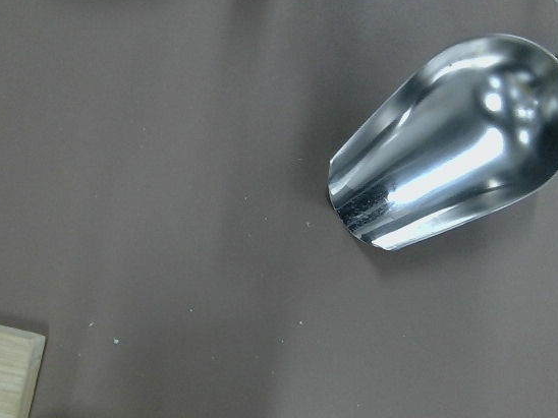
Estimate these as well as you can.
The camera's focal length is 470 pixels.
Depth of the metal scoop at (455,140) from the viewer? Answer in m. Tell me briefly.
Close to 0.280m.
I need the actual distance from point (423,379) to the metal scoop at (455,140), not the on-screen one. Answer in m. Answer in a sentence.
I get 0.148m.
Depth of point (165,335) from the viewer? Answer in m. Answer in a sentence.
I'd estimate 0.300m.
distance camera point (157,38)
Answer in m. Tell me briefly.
Roughly 0.326m.
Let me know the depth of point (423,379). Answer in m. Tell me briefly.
Looks like 0.286m.
